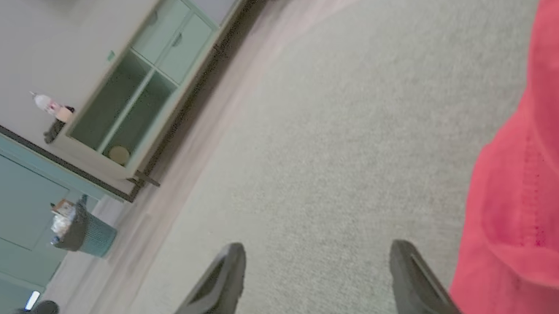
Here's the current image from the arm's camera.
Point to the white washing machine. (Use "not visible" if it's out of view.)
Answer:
not visible
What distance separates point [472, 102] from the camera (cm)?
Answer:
The distance between the lens and point [472, 102] is 17 centimetres.
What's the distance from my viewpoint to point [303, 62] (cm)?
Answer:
The camera's distance to point [303, 62] comes out to 40 centimetres.
